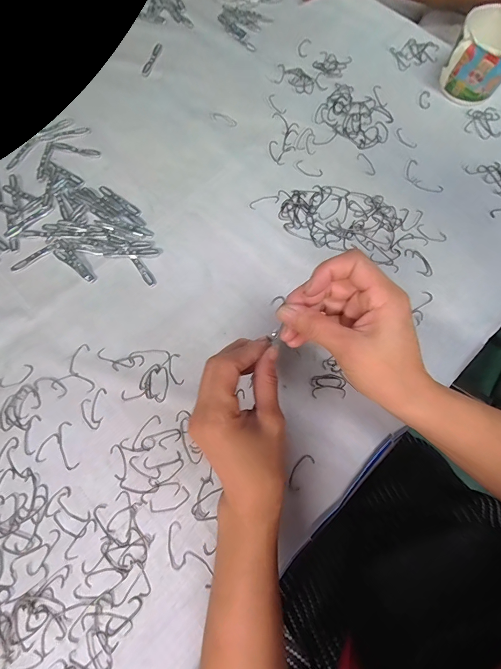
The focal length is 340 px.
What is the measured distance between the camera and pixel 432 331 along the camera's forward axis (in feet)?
1.289

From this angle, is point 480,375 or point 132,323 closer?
point 132,323

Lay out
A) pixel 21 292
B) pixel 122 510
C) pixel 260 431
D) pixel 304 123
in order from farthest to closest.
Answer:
pixel 304 123, pixel 21 292, pixel 122 510, pixel 260 431

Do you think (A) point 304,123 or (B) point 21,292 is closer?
(B) point 21,292

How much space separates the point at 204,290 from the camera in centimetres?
41.2

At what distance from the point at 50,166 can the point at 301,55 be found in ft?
1.372

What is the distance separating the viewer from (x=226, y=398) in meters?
0.216

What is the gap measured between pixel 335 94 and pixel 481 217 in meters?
0.277

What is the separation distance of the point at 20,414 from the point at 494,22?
0.766 m

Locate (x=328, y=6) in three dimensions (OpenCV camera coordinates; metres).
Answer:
(0.130, -0.546, 0.559)

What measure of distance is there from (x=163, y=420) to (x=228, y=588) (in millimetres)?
178

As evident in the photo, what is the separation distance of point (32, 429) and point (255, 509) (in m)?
0.278

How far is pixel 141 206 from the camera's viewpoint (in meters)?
0.447

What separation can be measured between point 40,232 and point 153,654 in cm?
48.0

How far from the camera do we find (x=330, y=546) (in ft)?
1.430

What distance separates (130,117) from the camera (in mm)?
486

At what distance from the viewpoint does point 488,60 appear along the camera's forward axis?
43.7cm

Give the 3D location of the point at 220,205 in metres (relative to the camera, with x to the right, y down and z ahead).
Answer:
(-0.040, -0.172, 0.447)

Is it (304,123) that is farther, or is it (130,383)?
(304,123)

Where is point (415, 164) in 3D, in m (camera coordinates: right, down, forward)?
(0.228, -0.234, 0.462)

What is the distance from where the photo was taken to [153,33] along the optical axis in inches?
21.28

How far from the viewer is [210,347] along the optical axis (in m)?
0.388

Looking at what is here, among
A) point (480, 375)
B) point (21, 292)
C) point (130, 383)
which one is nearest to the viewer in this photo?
point (130, 383)
